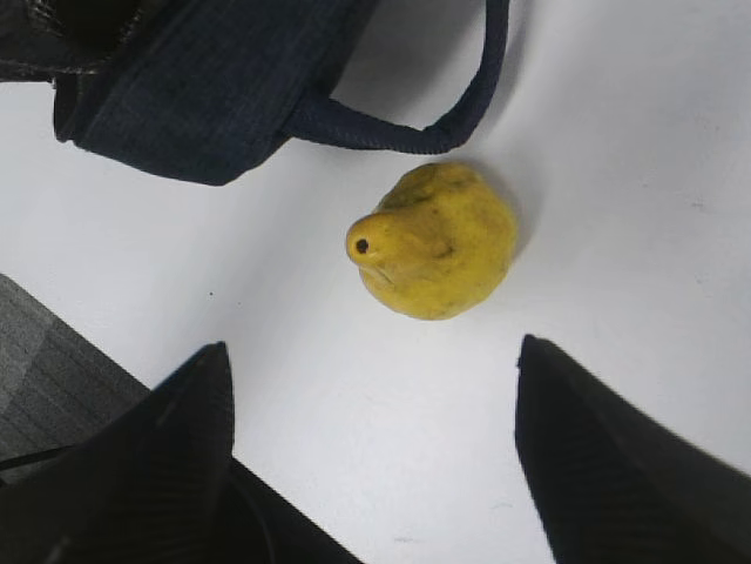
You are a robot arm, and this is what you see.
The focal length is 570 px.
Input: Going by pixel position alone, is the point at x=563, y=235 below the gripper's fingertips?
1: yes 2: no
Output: 2
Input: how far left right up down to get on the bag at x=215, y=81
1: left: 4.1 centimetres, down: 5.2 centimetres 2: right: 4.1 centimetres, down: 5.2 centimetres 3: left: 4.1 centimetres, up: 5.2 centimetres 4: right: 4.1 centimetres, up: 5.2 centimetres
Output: 3
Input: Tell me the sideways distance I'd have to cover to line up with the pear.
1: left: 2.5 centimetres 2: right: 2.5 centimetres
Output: 2
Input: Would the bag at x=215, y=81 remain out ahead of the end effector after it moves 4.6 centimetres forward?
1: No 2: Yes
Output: 2
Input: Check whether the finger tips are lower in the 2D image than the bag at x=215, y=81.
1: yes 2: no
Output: 1
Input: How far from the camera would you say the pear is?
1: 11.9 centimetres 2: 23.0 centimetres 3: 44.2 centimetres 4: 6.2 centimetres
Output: 2
